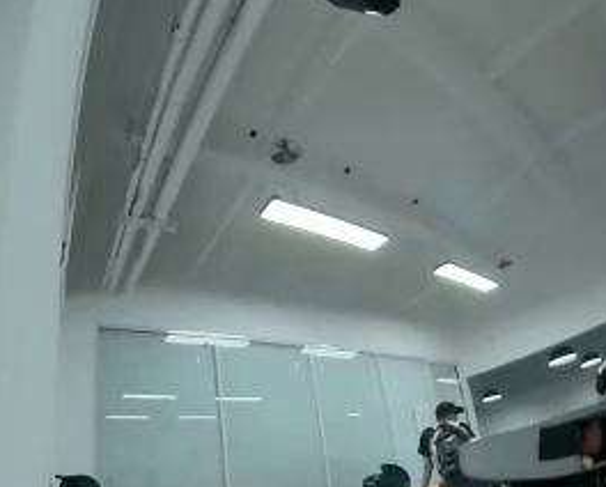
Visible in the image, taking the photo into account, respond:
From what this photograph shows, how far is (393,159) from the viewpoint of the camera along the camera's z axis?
362.9 centimetres

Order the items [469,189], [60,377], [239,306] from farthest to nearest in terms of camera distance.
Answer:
[469,189], [239,306], [60,377]

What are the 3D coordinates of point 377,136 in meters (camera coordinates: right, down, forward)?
(0.675, -0.953, 3.371)

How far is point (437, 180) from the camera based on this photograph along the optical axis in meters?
4.01

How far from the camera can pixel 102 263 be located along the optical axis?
2.65m

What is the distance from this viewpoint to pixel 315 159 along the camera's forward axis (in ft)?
10.96

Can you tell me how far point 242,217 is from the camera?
335.2 centimetres

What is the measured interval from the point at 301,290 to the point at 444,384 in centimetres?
252.9

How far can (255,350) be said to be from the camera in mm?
3073

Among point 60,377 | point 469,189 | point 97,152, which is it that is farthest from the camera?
point 469,189

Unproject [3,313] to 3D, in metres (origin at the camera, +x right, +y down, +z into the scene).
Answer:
(-0.322, 0.056, 0.285)

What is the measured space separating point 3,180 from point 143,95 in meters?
2.37

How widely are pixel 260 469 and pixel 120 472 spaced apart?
45.52 inches

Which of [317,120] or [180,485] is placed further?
[317,120]

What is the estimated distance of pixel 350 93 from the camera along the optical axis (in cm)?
294.9

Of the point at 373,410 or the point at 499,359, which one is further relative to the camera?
the point at 499,359

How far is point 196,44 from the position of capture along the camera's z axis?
142.8 cm

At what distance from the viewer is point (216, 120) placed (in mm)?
2749

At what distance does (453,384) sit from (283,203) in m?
3.97

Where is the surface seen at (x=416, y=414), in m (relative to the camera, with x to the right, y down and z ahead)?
(1.463, 1.912, 3.955)

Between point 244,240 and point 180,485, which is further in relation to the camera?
point 244,240

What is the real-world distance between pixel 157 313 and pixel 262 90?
1931 mm

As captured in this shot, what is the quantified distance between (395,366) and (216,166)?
303.5cm
